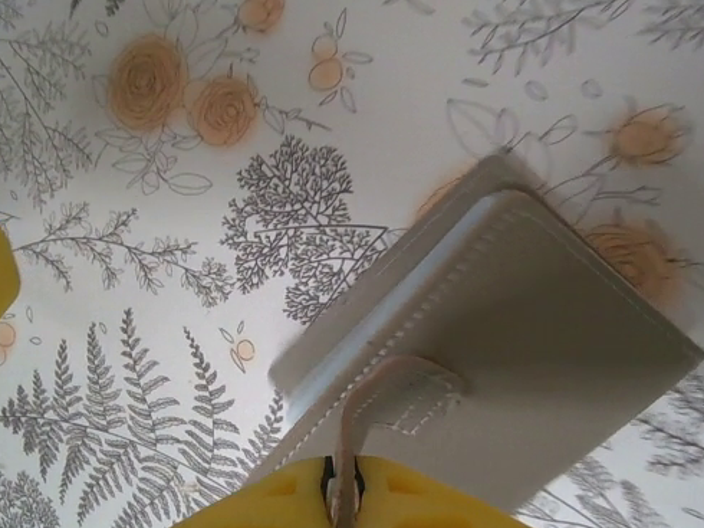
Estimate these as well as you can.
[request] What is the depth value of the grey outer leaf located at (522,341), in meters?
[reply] Looks like 0.131 m.
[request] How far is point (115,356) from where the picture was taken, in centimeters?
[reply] That's 22.4 cm.
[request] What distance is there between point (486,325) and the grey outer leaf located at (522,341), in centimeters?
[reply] About 1.0 cm, straight-line.
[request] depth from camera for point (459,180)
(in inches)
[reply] Roughly 7.1 in from the viewpoint.
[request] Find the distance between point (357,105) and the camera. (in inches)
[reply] Estimated at 7.6 in.
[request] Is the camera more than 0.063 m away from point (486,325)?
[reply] yes
